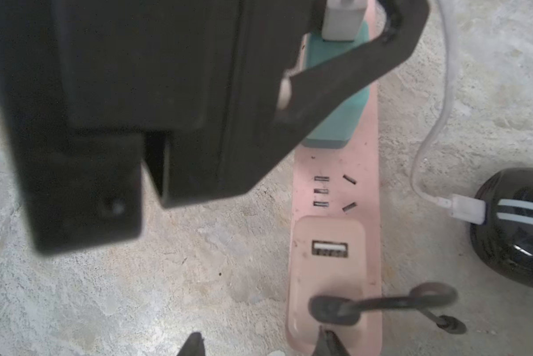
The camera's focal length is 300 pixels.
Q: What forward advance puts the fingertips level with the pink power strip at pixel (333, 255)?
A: 1.4 cm
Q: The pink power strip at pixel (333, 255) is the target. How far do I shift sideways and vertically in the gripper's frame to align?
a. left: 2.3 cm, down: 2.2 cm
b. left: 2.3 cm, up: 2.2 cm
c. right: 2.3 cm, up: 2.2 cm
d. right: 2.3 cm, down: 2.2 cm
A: c.
